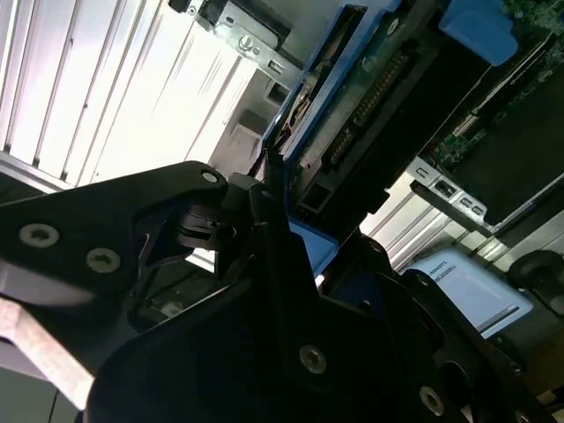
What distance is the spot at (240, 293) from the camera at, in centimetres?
7.9 centimetres
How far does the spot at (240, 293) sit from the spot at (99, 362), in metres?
0.030 metres
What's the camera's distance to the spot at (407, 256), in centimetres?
56.8 centimetres
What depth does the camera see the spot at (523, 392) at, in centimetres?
8.6 centimetres
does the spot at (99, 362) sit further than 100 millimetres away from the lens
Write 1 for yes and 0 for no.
0
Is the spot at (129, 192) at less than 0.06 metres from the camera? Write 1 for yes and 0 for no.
0
